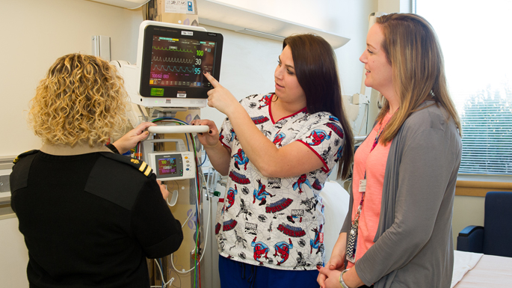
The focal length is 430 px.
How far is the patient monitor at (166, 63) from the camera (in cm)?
144.6
